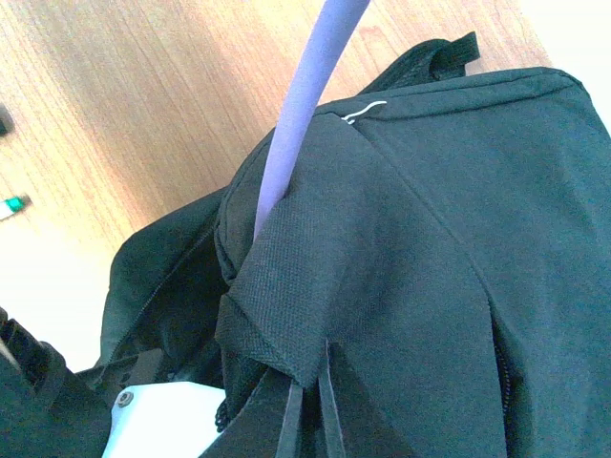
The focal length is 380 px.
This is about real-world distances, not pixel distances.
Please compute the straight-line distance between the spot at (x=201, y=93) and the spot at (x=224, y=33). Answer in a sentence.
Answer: The spot at (x=201, y=93) and the spot at (x=224, y=33) are 6.3 centimetres apart.
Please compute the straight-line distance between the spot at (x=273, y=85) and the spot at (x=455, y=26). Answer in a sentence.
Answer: The spot at (x=273, y=85) and the spot at (x=455, y=26) are 22.0 centimetres apart.
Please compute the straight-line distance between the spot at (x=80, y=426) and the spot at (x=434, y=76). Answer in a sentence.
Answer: The spot at (x=80, y=426) and the spot at (x=434, y=76) are 38.5 centimetres apart.
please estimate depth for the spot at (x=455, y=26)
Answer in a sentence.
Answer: The camera is separated from the spot at (x=455, y=26) by 40.1 centimetres.
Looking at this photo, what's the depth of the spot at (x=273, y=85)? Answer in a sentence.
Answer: The z-distance from the camera to the spot at (x=273, y=85) is 33.9 centimetres.
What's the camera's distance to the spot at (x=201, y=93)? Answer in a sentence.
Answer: The picture puts the spot at (x=201, y=93) at a depth of 32.2 centimetres.
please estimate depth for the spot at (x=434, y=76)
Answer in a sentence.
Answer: From where the picture was taken, the spot at (x=434, y=76) is about 36.9 centimetres away.
